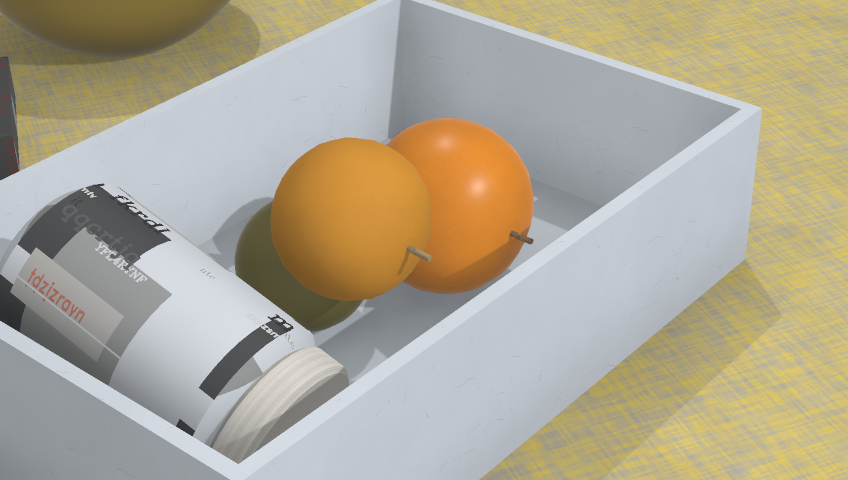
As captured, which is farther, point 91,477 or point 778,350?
point 778,350

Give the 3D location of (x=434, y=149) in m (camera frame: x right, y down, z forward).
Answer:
(0.004, -0.036, 0.609)

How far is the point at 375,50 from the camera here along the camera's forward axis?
73.7cm

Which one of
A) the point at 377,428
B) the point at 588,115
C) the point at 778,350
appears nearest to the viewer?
the point at 377,428

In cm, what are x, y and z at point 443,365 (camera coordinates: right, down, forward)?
(0.7, 4.2, 50.9)

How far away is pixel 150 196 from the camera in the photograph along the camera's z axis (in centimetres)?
65.3

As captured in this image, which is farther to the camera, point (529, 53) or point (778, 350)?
point (529, 53)

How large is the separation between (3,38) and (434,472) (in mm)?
475

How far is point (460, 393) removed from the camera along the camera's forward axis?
1.720 ft

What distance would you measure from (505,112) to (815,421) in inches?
8.79

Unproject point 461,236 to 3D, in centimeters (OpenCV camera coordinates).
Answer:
(1.5, -0.1, 60.5)

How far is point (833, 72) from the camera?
82.8 centimetres

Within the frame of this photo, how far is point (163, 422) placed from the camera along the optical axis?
1.536 feet

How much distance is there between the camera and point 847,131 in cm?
77.2

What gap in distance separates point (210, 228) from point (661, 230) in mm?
209

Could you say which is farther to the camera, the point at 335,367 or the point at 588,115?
the point at 588,115

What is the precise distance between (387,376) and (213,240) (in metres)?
0.225

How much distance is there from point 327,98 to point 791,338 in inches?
9.57

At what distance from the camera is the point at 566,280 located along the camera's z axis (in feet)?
1.821

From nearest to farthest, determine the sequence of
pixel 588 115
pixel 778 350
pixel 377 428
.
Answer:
pixel 377 428
pixel 778 350
pixel 588 115

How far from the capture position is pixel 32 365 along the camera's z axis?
0.499 meters

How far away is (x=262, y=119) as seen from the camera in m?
0.691

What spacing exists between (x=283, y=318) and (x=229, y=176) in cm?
17.5
